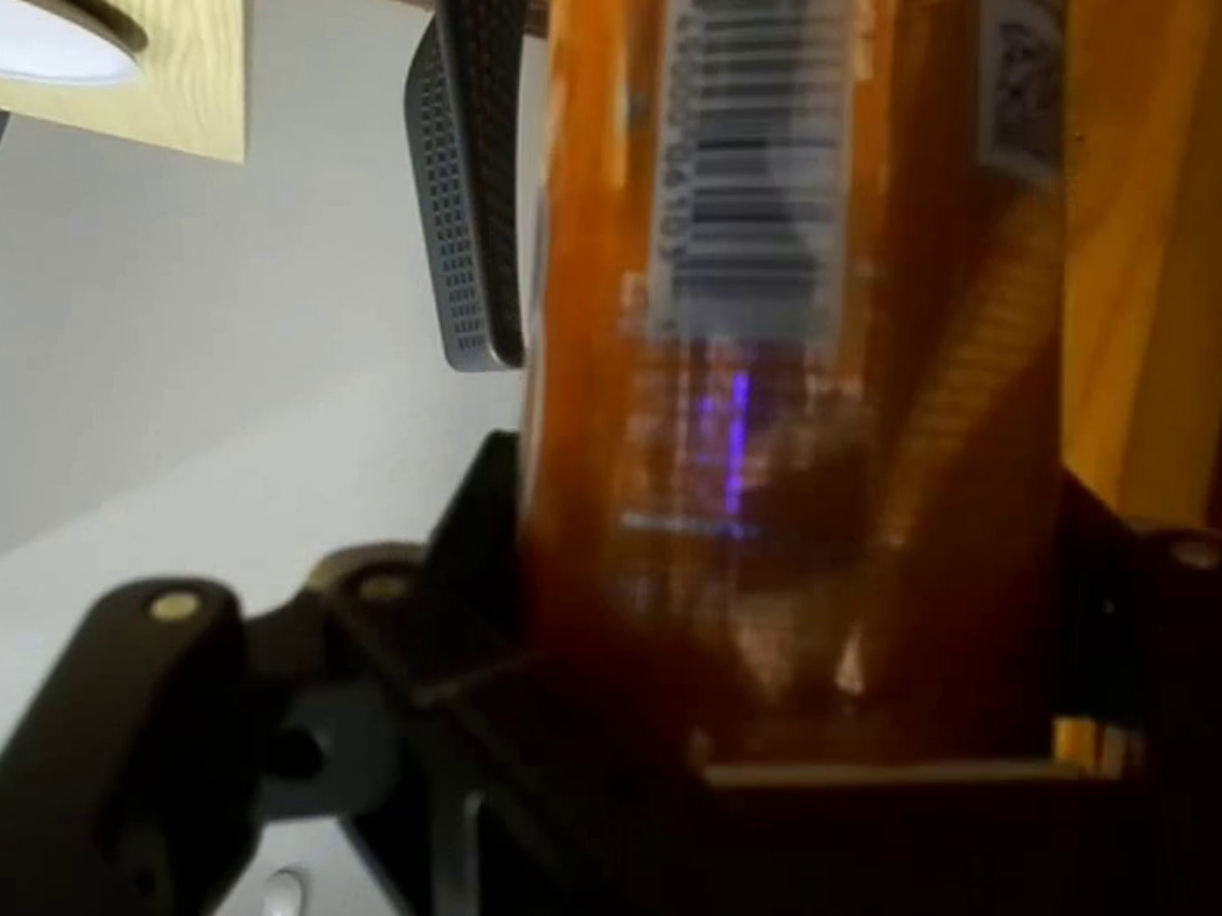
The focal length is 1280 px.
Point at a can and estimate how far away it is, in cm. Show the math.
Pixel: (791, 423)
Edge pixels: (532, 311), (1058, 315)
Apparent size = √((1058 - 532)² + (315 - 311)²) = 526 px
Actual size ≈ 5.1 cm
Distance = focal length · actual size / apparent size = 1280 · 5.1 / 526 = 12.4 cm
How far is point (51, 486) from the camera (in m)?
2.550
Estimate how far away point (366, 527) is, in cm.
268.0
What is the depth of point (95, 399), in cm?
255.7
